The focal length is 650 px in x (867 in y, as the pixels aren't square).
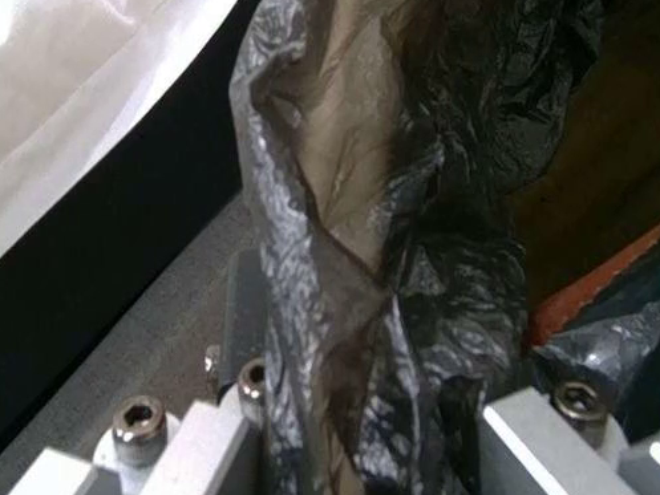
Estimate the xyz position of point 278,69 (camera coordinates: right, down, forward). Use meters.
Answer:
(-0.010, -0.026, 0.125)

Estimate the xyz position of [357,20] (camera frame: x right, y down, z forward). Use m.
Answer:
(0.005, -0.034, 0.129)

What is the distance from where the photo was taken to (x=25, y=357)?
43.6 centimetres

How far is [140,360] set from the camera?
499 millimetres

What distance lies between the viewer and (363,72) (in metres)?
0.128

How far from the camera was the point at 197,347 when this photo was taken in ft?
1.734

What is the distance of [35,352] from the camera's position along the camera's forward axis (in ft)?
1.448

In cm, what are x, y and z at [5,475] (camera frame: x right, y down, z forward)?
(-22.4, 11.8, 43.9)

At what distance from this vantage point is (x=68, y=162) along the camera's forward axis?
0.365 metres

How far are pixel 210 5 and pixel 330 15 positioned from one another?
27.9 centimetres

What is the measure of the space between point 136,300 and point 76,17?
22.5cm

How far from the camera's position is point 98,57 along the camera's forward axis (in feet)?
1.161

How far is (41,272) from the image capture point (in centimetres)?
42.3

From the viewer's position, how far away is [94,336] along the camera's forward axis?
49.0 cm
